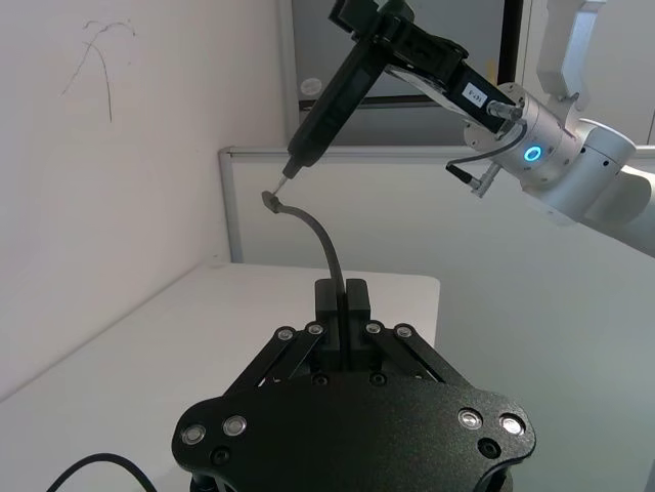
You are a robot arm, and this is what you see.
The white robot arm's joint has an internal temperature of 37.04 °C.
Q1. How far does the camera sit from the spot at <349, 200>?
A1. About 100.3 cm.

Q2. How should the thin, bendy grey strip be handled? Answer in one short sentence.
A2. Grip it gently and avoid bending it sharply.

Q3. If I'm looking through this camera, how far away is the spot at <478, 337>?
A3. About 100.6 cm.

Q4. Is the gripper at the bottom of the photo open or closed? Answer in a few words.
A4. Closed on a grey strip.

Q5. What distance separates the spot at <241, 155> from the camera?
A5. About 104.5 cm.

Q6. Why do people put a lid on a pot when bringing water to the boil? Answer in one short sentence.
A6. A lid keeps the heat in, so the water boils sooner.

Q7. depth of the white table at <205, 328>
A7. About 74.3 cm.

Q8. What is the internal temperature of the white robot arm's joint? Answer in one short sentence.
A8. The joint's internal temperature is 37.04 °C.

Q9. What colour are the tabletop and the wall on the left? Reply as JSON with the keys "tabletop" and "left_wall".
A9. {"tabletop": "white", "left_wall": "white"}

